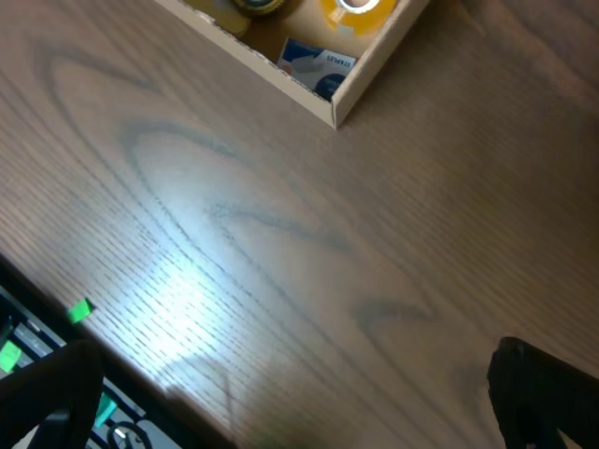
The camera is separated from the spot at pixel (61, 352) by 0.08m.
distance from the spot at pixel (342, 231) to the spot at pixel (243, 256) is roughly 0.08m
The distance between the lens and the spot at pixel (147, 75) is 0.31m.
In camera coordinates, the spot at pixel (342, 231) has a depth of 0.31m.
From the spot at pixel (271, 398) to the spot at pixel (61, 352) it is 0.28m.
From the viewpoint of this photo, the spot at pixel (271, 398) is 0.33m away.
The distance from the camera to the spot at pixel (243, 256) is 0.32m.
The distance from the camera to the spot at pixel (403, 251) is 0.31m.
